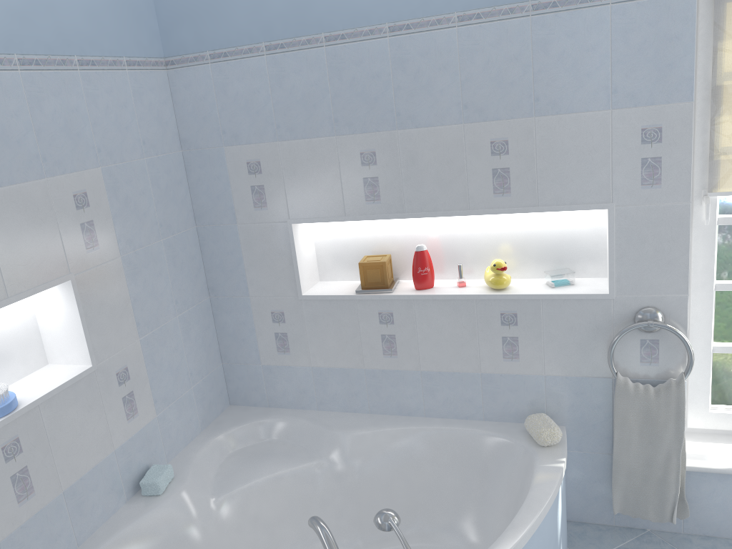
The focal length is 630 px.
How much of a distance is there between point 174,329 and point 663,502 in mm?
2060

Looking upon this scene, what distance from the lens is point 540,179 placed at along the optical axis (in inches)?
90.3

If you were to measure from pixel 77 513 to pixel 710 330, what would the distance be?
240 cm

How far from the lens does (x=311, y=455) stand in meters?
2.71

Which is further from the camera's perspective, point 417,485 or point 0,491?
point 417,485

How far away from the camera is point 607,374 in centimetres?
243

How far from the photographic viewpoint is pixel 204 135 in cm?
268

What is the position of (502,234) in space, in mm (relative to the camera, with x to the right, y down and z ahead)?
(556, -165, 2590)

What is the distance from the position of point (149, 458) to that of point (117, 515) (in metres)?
0.25

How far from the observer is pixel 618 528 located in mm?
2586

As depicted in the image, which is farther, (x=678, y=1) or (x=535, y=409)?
(x=535, y=409)

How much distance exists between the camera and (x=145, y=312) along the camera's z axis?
249 centimetres

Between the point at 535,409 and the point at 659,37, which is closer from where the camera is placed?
the point at 659,37

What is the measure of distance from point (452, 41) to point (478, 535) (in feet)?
6.20

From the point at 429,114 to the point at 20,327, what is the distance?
163cm

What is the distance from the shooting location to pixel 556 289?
2.44 m

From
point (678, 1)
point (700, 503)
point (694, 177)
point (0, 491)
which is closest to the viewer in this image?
point (0, 491)

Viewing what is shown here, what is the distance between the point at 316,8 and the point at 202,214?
1.00 m

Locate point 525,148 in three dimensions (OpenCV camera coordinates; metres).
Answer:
(0.57, -0.45, 2.28)

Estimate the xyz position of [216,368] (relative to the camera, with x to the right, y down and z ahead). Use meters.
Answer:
(-0.70, 0.44, 2.96)

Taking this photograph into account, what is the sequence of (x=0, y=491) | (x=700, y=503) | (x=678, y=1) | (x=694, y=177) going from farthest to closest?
(x=700, y=503) > (x=694, y=177) > (x=678, y=1) > (x=0, y=491)

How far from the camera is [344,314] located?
8.91ft

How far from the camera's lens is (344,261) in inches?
112
